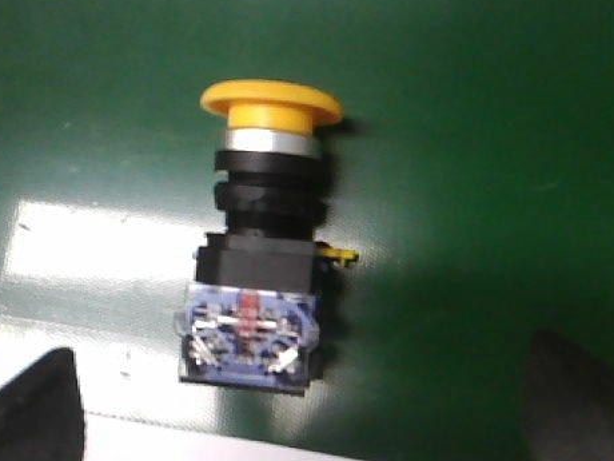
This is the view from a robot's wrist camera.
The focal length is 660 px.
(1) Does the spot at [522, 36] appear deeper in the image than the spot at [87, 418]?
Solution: Nope.
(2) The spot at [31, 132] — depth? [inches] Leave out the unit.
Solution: 8.1
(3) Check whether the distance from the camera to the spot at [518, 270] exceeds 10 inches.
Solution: Nope.
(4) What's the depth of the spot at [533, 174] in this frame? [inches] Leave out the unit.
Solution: 7.5
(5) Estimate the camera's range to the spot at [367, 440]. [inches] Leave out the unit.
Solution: 7.4
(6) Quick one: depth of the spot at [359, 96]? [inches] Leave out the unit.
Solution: 7.8
